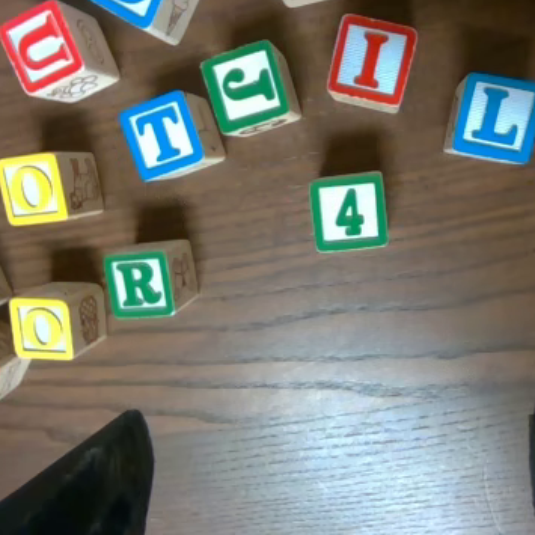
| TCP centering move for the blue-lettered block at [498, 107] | right 6.4 cm / up 4.7 cm |
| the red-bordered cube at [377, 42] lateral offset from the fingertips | right 1.9 cm |
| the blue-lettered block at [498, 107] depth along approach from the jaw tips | 12.1 cm |
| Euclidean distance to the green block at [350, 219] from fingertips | 11.9 cm |
